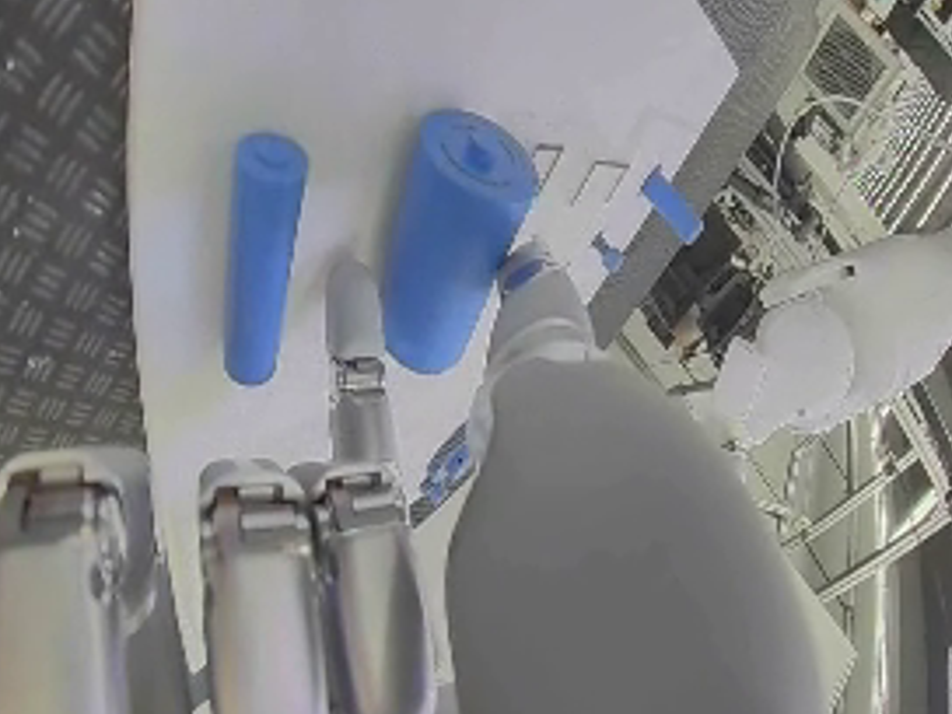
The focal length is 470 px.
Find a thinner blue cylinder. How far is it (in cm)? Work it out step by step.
Pixel: (264, 253)
Edge pixels: (255, 383), (272, 135)
Size in the image = sqrt((272 - 255)^2 + (383 - 135)^2) = 249 px
Real size: about 4.9 cm
Distance from the camera = focal length * real size / size in the image = 470 * 4.9 / 249 = 9.2 cm
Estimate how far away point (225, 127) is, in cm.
8.0
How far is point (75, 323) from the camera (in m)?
0.08
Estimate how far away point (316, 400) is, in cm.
17.8
